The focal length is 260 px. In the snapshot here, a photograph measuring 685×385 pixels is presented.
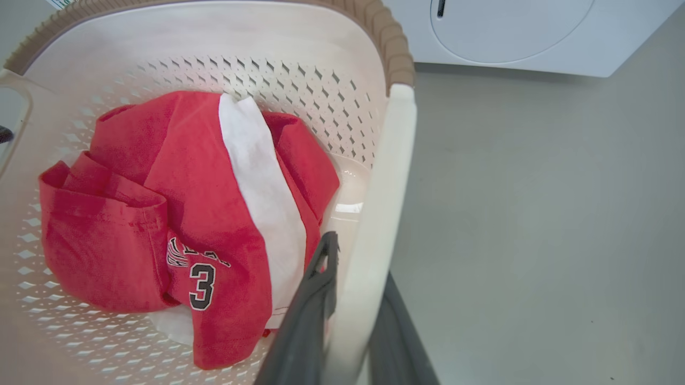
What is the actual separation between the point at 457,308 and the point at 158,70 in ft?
0.94

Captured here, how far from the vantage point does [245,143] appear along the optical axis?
0.578 feet

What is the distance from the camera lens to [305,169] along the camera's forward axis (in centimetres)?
18.8

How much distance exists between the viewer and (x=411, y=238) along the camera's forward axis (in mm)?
220

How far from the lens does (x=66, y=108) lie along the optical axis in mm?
189

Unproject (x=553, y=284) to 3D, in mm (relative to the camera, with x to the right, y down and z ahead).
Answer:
(158, 68, 190)

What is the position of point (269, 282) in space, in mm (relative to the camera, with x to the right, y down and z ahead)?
(-49, 61, 177)

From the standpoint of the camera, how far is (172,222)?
0.19 metres

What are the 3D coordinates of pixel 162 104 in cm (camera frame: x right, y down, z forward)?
(-13.3, -6.6, 19.1)

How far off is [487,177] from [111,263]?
0.30 metres

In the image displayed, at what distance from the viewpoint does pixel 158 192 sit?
7.38 inches

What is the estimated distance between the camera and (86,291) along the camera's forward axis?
18.9cm

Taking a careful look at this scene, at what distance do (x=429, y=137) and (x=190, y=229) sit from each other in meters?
0.21

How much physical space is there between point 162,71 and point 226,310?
0.585 feet

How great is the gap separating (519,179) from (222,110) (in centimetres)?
23.3

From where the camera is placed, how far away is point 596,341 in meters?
0.17

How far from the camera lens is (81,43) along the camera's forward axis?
164mm

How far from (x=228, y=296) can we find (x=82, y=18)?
0.669 feet
